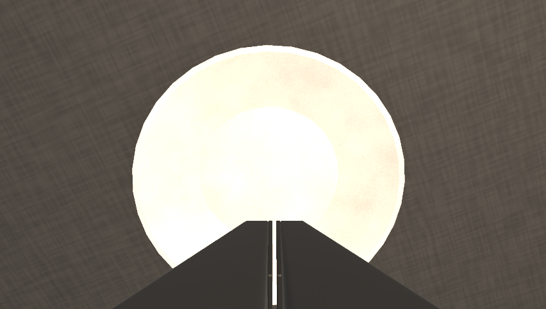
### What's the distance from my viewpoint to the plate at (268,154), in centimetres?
21.0 cm

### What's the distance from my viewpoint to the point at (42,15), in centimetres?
19.1 cm

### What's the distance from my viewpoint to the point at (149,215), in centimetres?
19.8 cm

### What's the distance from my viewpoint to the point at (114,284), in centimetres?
23.2 cm

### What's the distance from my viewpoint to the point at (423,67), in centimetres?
20.6 cm

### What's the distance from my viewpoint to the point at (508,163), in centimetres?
22.2 cm

